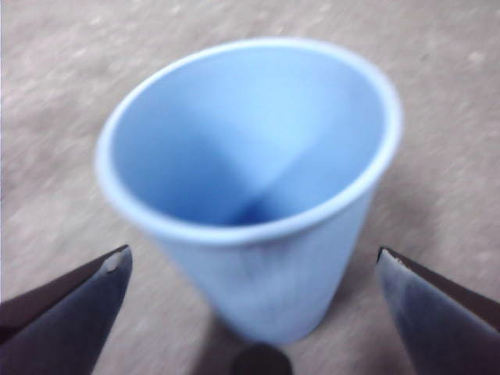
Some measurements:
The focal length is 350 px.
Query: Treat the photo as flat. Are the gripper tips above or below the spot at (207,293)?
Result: Above
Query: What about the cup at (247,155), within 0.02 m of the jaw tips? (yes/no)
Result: No
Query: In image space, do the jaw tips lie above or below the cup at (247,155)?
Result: Below
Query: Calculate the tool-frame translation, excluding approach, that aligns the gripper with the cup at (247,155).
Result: Left by 0.004 m and up by 0.031 m
